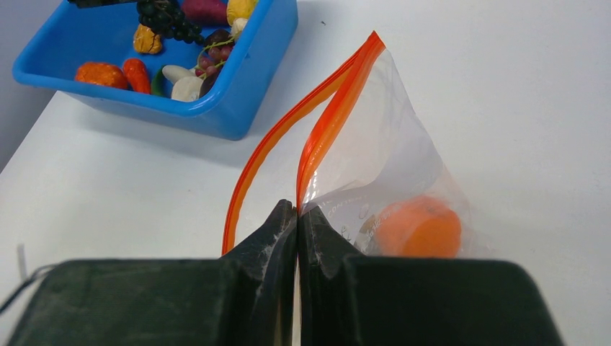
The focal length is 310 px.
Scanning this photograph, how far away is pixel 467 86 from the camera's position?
403mm

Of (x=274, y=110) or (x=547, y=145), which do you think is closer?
(x=547, y=145)

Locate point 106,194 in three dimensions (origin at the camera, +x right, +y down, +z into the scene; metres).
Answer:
(-0.308, 0.037, 0.484)

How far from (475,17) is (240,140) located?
387 mm

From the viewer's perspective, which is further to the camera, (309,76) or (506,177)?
(309,76)

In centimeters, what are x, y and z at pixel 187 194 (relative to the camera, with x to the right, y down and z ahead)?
(-16.5, 3.3, 44.4)

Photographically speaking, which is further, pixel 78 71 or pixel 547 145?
pixel 78 71

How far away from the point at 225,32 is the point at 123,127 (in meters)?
0.241

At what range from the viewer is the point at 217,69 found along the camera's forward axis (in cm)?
47.6

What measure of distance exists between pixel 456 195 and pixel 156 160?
1.405ft

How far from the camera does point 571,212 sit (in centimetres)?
31.5

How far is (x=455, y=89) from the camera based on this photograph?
1.334 feet

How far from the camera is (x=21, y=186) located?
0.544 metres

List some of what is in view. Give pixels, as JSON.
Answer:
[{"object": "zip-top bag", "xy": [393, 158]}, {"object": "zipper", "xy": [310, 147]}]

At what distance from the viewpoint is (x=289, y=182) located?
1.343 ft

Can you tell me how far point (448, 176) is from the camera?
1.170 feet

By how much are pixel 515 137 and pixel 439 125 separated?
3.32 inches

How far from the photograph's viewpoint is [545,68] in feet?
1.269
